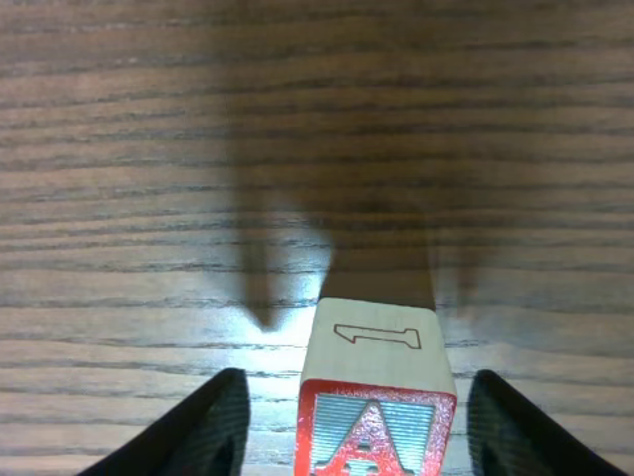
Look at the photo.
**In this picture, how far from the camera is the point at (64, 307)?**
11.7 cm from the camera.

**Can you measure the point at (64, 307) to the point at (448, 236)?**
Roughly 10.0 cm.

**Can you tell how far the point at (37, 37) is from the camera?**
Depth: 9.3 cm.

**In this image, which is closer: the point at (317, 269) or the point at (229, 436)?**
Looks like the point at (229, 436).

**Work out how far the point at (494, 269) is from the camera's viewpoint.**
Somewhere near 10.0 cm.

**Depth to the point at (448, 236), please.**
About 9.9 cm from the camera.

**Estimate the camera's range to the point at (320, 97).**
Maybe 9.1 cm.

